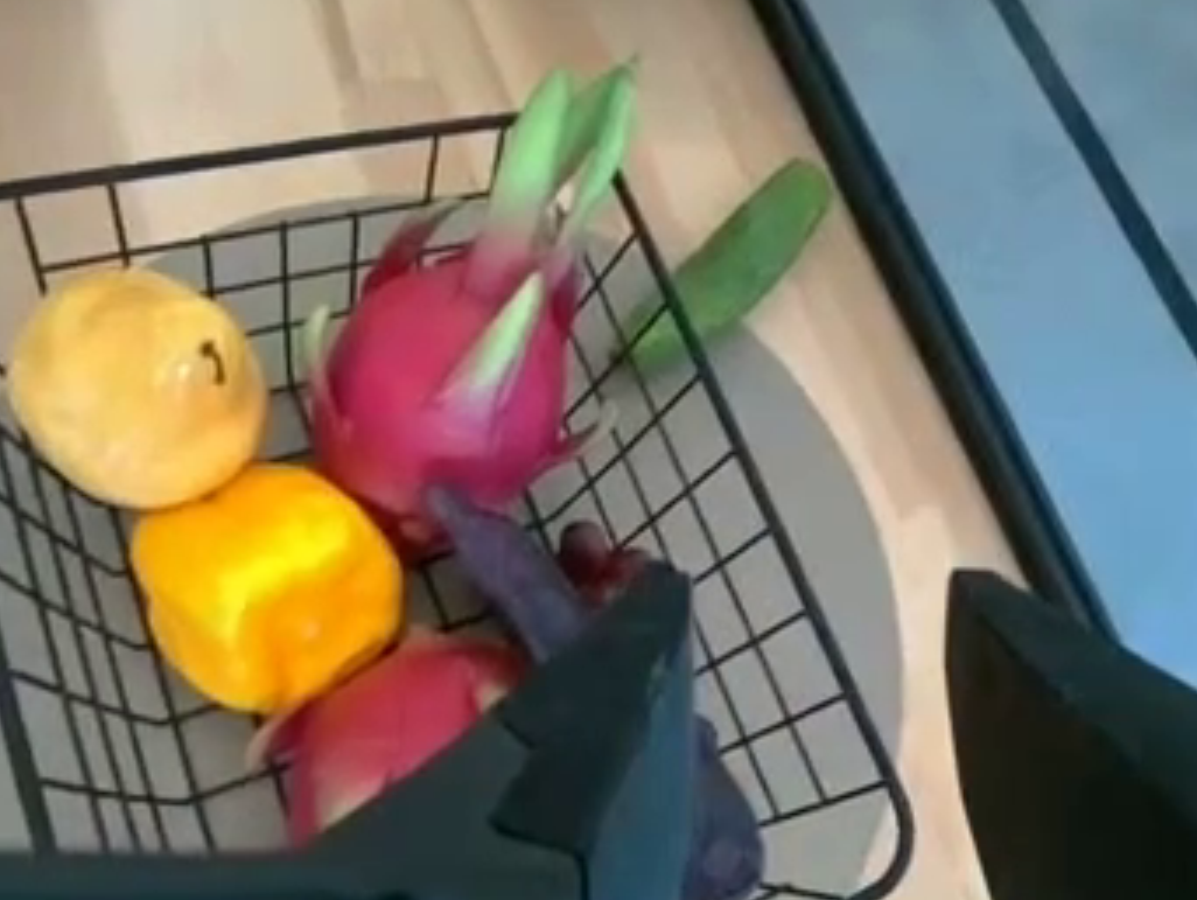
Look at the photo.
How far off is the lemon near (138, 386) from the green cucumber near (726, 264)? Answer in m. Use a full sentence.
The vector from the green cucumber near (726, 264) to the lemon near (138, 386) has a length of 0.271 meters.

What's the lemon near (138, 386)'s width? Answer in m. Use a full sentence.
To fit around the lemon near (138, 386), the fingers should spread 0.077 meters.

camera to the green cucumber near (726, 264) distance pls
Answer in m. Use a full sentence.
Measured from the camera, the green cucumber near (726, 264) is 0.527 meters away.

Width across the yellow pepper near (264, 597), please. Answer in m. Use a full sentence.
The yellow pepper near (264, 597) has a width of 0.082 meters.

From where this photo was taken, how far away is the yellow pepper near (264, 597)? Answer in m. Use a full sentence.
From where the picture was taken, the yellow pepper near (264, 597) is about 0.350 meters away.

